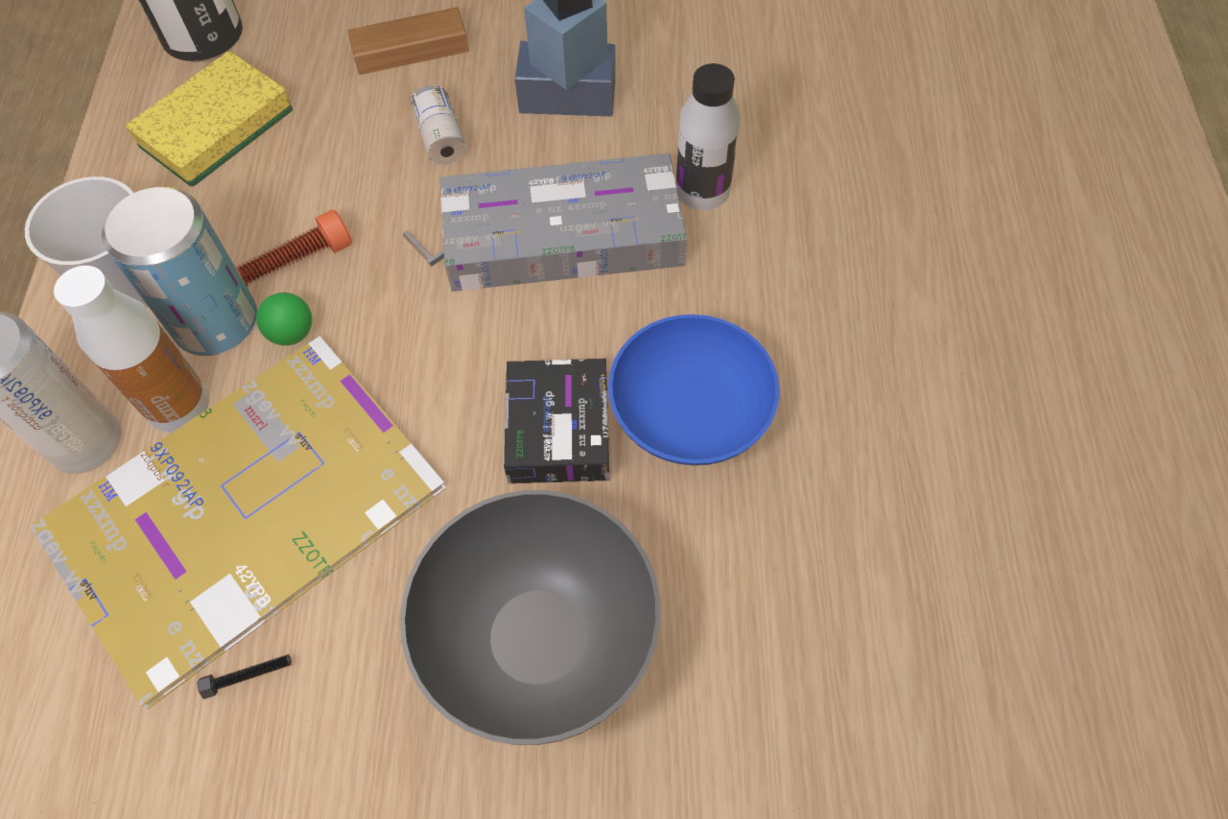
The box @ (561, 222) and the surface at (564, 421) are 7 inches apart.
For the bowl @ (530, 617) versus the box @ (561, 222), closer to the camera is the bowl.
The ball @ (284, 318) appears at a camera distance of 29 inches.
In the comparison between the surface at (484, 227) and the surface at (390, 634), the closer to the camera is the surface at (390, 634).
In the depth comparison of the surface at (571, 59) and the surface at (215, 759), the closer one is the surface at (215, 759).
